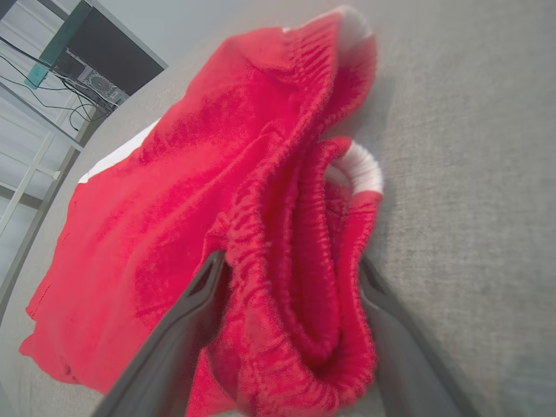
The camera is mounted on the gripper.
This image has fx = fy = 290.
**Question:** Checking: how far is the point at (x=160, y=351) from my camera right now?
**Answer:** 6.4 centimeters.

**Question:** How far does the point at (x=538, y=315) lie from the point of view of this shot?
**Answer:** 6.3 centimeters.

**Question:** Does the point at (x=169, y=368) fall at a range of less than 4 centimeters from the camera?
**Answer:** No.

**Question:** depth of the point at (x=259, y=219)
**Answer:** 8.5 centimeters.

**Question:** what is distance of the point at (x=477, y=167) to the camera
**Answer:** 8.4 centimeters.

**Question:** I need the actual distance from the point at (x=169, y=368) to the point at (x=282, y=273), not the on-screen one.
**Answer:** 3.7 centimeters.

